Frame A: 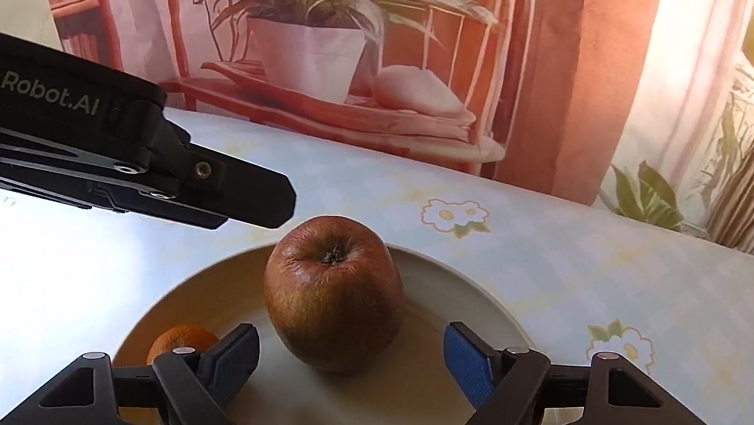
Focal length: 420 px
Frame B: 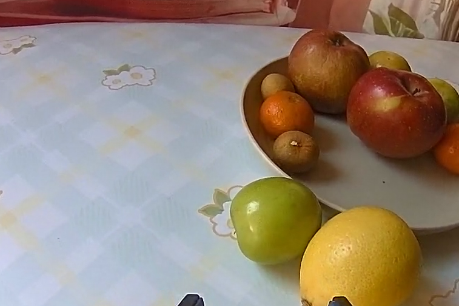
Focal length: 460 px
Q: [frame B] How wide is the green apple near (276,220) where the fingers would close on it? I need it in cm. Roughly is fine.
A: About 5 centimetres.
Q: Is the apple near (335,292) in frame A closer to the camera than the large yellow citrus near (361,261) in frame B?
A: Yes.
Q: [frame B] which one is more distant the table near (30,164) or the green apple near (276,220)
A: The table.
